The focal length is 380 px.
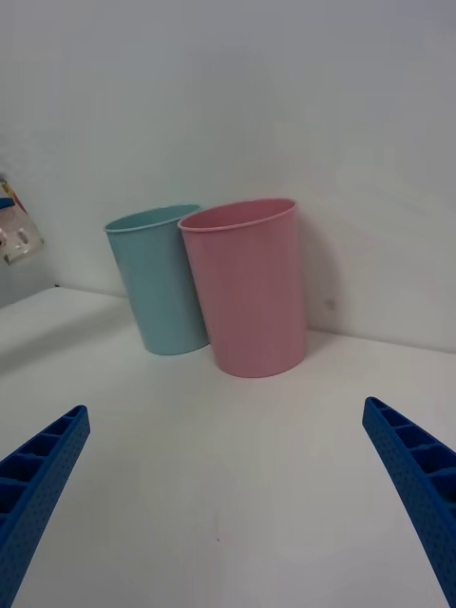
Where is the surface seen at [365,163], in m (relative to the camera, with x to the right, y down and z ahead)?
(0.177, -0.180, 0.466)

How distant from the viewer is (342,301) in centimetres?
57.7

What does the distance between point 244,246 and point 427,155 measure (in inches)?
9.19

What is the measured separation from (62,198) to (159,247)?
1.602 feet

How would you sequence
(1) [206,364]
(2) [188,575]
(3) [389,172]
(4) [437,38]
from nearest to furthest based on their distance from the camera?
(2) [188,575]
(4) [437,38]
(3) [389,172]
(1) [206,364]

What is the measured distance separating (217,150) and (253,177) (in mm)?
76

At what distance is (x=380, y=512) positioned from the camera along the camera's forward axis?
1.040 ft

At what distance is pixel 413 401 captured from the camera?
428mm

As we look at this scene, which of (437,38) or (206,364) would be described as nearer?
(437,38)

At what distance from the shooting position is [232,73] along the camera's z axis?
1.695 feet

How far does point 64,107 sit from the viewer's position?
2.464 ft

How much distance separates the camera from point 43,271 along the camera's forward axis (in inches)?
44.36

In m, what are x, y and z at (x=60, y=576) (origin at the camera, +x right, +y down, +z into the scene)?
(-0.142, 0.234, 0.320)

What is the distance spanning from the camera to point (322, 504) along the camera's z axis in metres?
0.333

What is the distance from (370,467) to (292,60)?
482mm

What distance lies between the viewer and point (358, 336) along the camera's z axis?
583mm

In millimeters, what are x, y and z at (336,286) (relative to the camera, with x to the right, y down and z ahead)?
(172, -31, 571)

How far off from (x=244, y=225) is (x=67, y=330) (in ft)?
1.782

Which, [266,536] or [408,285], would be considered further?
[408,285]

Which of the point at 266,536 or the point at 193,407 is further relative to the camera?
the point at 193,407

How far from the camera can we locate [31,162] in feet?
2.948

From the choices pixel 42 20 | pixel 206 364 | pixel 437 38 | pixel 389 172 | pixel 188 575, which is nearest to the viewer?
pixel 188 575

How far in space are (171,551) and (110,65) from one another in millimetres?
718
